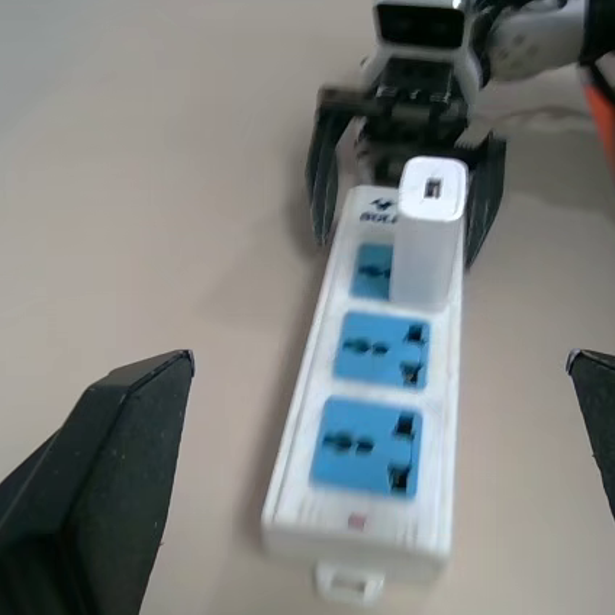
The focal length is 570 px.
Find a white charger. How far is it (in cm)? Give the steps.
Pixel: (432, 187)
Edge pixels: (418, 305), (437, 158)
Size in pixels = √((437 - 418)² + (305 - 158)²) = 148 px
True size ≈ 5.5 cm
Depth = focal length · true size / size in pixels = 570 · 5.5 / 148 = 21.2 cm
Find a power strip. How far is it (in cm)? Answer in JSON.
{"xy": [358, 505], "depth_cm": 17.5}
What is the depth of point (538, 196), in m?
0.320
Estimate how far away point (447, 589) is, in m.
0.187
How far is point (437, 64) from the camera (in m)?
0.283
